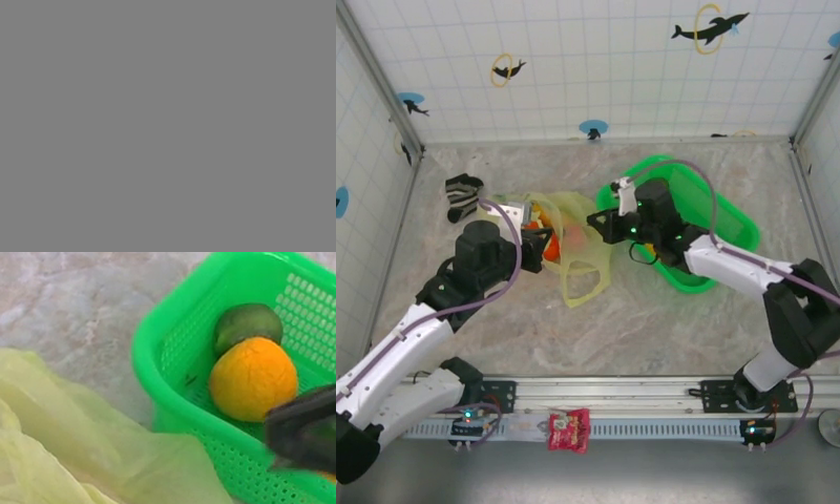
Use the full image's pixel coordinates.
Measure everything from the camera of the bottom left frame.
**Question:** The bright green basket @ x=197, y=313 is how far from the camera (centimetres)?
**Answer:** ~43.0 cm.

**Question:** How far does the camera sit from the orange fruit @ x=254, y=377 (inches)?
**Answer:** ~16.1 in.

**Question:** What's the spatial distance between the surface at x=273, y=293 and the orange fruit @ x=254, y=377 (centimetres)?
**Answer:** ~13.7 cm.

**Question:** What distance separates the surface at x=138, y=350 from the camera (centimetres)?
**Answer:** ~34.9 cm.

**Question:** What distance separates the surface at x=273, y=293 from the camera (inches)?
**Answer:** ~20.1 in.

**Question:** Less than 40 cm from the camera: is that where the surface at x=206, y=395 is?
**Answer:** No.

